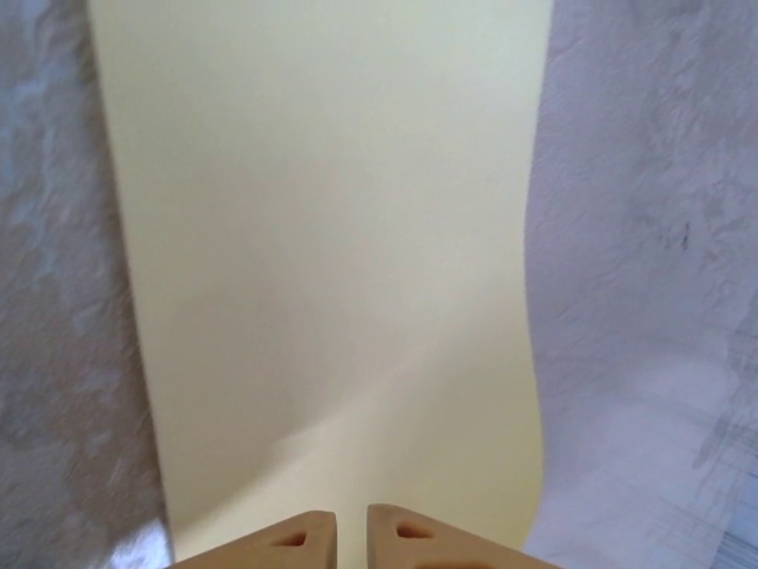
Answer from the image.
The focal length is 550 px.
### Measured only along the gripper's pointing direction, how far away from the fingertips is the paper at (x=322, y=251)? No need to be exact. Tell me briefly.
I'd say 1 inch.

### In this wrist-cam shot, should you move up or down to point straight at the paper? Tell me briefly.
Up, in the camera frame.

